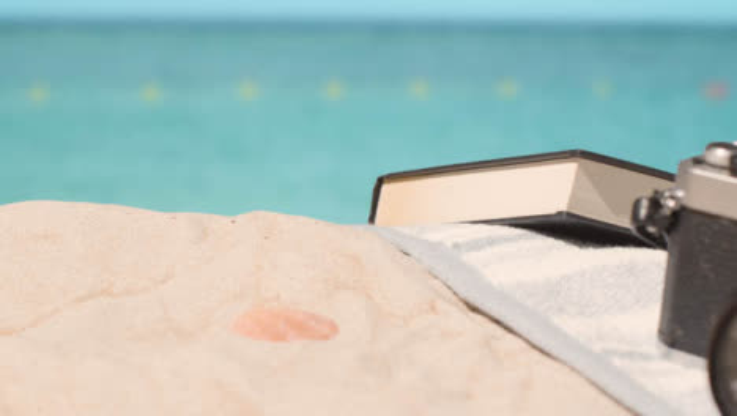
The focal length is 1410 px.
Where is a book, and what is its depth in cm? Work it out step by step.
Position in the image: (523, 194)
Edges: (372, 200), (671, 185)
Span in the image = sqrt((671 - 372)**2 + (200 - 185)**2) = 299 px
Physical span ~ 18.4 cm
Distance = focal length * physical span / span in the image = 1410 * 18.4 / 299 = 86.8 cm
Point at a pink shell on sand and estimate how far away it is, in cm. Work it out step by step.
Position in the image: (284, 325)
Edges: (233, 323), (337, 328)
Span in the image = sqrt((337 - 233)**2 + (328 - 323)**2) = 104 px
Physical span ~ 5.3 cm
Distance = focal length * physical span / span in the image = 1410 * 5.3 / 104 = 71.9 cm
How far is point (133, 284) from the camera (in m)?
0.770
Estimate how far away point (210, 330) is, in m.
0.722
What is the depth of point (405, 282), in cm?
77.4
